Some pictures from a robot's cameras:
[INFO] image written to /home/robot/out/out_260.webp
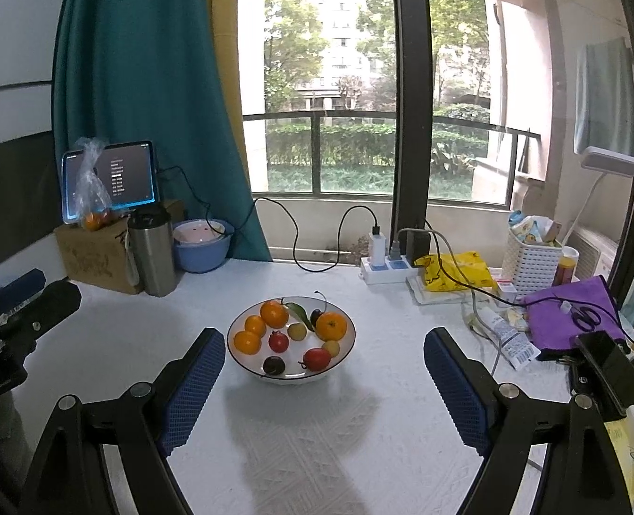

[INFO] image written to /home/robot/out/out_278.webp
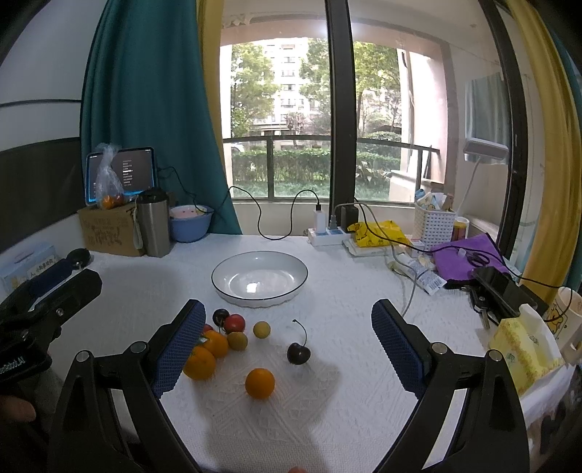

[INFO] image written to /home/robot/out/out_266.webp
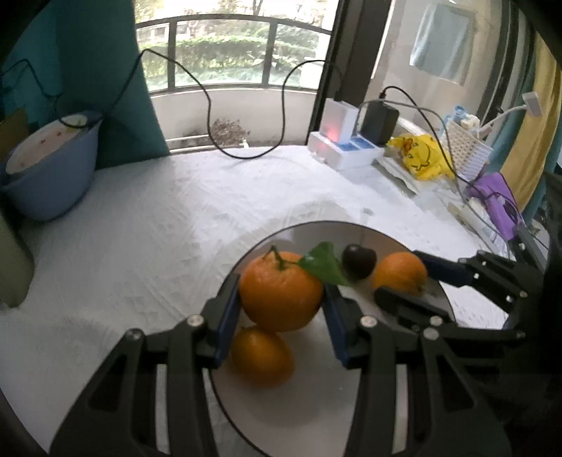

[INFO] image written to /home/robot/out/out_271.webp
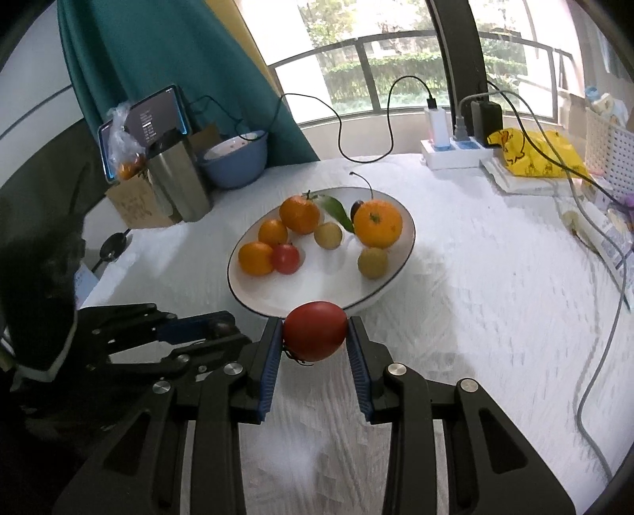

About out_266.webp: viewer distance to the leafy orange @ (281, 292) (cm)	9.1
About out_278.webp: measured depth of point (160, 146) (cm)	60.3
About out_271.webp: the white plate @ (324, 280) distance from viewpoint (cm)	20.9
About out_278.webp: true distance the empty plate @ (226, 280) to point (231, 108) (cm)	200.3
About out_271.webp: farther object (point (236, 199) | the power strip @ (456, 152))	point (236, 199)
